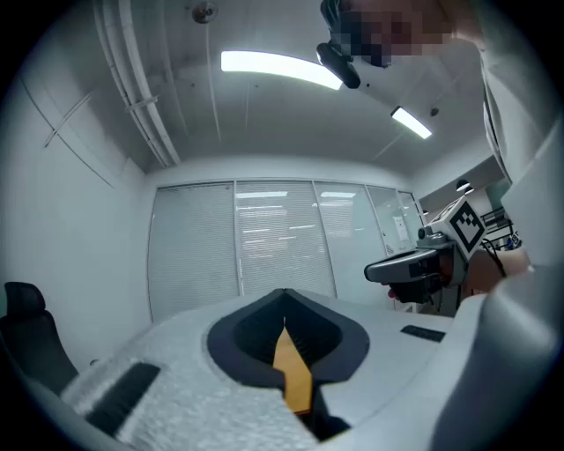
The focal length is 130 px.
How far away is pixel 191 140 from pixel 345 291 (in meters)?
3.11

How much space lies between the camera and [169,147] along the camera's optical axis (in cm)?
120.4

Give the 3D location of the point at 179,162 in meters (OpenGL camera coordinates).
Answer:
(-1.438, 0.877, -1.481)

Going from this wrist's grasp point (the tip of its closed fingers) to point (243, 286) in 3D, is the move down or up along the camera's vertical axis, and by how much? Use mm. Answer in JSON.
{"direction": "down", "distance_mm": 581}

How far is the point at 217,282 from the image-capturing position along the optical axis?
4.013ft

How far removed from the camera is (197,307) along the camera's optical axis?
1.09 meters

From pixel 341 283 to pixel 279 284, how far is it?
76.6 cm

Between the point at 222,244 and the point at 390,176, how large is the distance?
353.8cm

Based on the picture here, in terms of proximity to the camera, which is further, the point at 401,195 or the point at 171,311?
the point at 401,195

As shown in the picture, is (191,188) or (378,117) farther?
(378,117)

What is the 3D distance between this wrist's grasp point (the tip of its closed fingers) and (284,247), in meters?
1.39

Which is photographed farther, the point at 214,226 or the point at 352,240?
the point at 352,240

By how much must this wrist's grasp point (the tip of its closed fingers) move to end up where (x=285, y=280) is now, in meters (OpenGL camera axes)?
(0.020, -0.545, -1.258)

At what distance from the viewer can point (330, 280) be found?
4.806ft

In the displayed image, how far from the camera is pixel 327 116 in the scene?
189.3 centimetres

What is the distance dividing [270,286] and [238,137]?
2177 millimetres

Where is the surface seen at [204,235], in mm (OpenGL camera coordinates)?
(-860, -115, -1334)

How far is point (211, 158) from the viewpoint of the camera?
1629 mm

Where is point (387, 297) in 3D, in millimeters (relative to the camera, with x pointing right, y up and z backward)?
(1573, -1086, -1545)

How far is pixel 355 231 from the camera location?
1756 mm

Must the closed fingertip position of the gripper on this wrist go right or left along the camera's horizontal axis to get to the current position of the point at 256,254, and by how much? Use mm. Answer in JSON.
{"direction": "left", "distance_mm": 293}

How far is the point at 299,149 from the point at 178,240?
6.968ft

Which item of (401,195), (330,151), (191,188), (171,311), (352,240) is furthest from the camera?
(401,195)

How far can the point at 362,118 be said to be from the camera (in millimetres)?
1889

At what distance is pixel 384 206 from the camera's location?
6.793 ft

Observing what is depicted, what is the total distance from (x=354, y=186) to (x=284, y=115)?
1.67m

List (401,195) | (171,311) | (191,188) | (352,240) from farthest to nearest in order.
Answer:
(401,195), (352,240), (191,188), (171,311)
